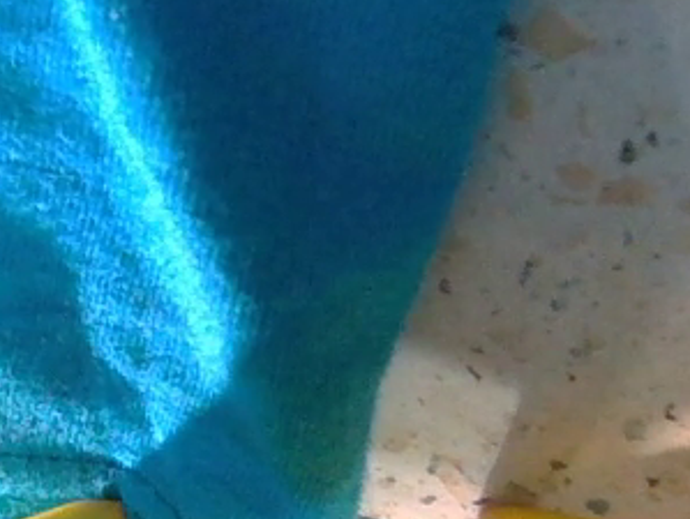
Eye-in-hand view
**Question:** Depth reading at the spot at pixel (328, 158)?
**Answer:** 6.5 centimetres.

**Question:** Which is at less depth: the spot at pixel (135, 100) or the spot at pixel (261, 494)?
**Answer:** The spot at pixel (135, 100).

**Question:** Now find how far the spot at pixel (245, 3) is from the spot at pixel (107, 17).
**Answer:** 1.0 centimetres.

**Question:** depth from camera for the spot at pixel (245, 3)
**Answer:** 5.9 centimetres.

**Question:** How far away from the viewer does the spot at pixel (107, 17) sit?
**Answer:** 6.0 centimetres.

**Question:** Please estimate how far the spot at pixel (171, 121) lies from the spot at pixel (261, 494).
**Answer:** 3.9 centimetres.

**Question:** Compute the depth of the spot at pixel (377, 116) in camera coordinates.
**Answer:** 6.3 centimetres.

